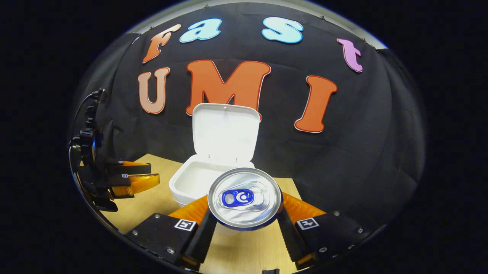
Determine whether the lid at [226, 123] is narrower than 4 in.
no
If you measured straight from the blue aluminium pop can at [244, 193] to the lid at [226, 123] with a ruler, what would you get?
10.2 in
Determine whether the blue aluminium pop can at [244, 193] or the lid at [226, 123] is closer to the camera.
the blue aluminium pop can
